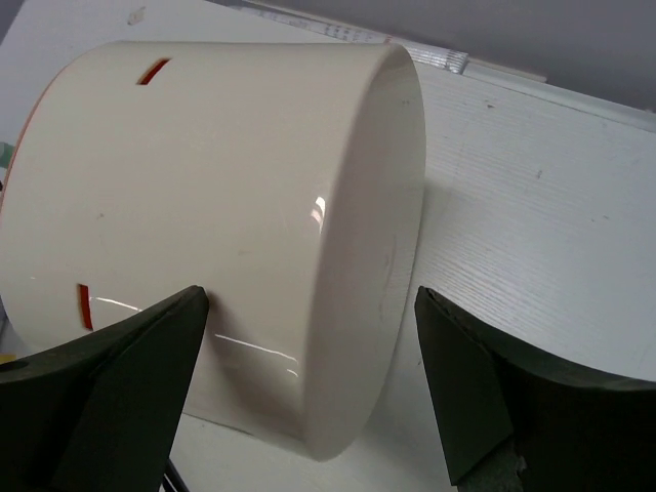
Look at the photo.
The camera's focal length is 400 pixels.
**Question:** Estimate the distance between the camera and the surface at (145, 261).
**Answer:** 16.1 centimeters.

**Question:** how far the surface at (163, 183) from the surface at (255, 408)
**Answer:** 9.7 centimeters.

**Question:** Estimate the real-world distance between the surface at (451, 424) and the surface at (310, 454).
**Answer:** 8.9 centimeters.

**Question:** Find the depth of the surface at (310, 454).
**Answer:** 17.6 centimeters.

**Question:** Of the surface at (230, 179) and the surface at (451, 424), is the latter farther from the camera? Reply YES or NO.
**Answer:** NO.

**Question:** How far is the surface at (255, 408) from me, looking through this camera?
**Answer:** 15.9 centimeters.

